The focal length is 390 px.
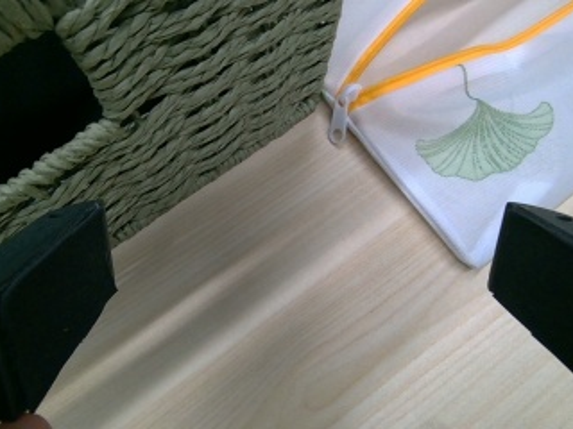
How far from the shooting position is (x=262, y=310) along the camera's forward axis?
16.0 cm

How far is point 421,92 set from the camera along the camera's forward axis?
194 millimetres

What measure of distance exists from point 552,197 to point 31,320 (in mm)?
203

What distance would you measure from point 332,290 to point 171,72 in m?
0.10

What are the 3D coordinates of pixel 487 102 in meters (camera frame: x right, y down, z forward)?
(0.099, -0.055, 0.194)

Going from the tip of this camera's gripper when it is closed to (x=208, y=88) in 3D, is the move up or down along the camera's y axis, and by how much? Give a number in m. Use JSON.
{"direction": "up", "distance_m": 0.047}

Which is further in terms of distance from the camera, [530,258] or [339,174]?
[339,174]

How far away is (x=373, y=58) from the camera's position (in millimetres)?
199

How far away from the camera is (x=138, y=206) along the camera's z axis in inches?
5.98

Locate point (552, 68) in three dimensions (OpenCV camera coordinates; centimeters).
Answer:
(13.6, -7.5, 20.2)

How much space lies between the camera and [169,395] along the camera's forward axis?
148 millimetres

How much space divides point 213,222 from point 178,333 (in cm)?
4.9

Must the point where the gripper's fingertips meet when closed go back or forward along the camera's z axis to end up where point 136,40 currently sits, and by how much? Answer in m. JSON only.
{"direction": "back", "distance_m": 0.021}

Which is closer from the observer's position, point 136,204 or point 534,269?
point 534,269

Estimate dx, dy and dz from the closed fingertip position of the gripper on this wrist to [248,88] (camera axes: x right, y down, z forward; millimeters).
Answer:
(-21, -52, 27)

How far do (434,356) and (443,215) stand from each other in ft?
0.20

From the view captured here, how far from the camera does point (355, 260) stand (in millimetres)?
169

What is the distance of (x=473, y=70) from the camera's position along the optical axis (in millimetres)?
199

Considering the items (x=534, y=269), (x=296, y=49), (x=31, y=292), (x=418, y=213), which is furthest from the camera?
(x=418, y=213)

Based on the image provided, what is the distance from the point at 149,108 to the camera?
116 millimetres

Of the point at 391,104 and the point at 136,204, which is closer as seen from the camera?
the point at 136,204

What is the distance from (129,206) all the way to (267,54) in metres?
0.08

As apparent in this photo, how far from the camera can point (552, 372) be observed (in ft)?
0.51

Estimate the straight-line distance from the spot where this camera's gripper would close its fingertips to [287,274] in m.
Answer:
0.06

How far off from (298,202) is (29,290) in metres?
0.13

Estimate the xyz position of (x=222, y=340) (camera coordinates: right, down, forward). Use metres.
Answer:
(-0.026, 0.051, 0.156)

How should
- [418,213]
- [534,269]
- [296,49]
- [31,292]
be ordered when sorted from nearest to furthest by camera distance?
[31,292]
[534,269]
[296,49]
[418,213]
